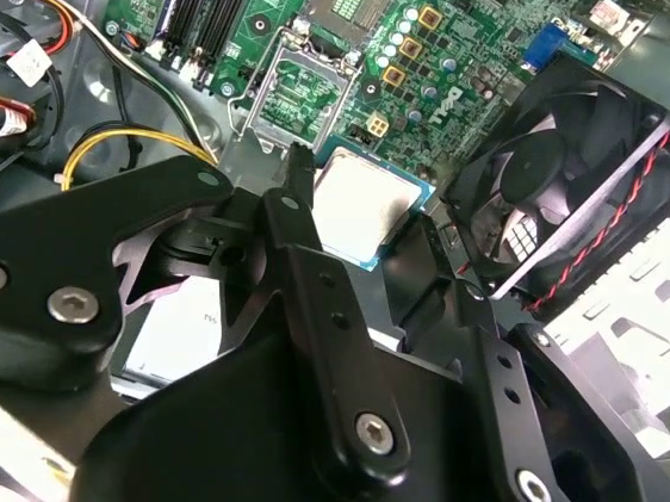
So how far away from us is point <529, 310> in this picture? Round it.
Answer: Roughly 20 cm
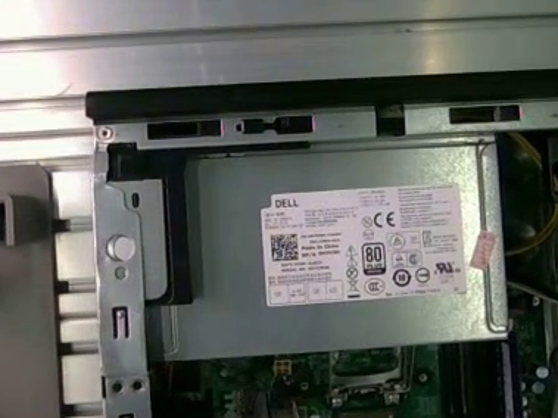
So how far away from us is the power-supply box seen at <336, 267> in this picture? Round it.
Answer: Roughly 23 cm
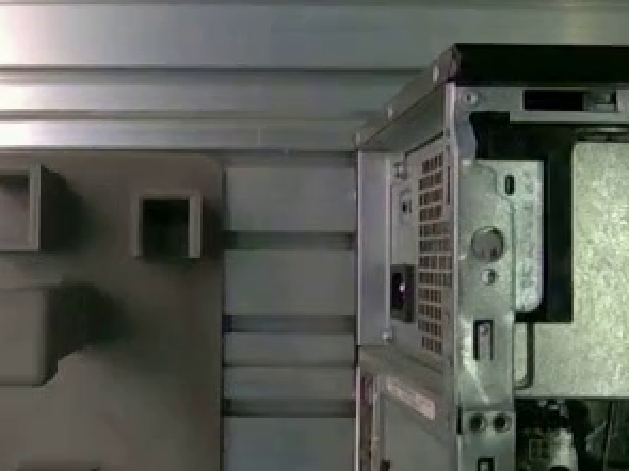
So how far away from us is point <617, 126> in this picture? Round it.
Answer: Roughly 26 cm
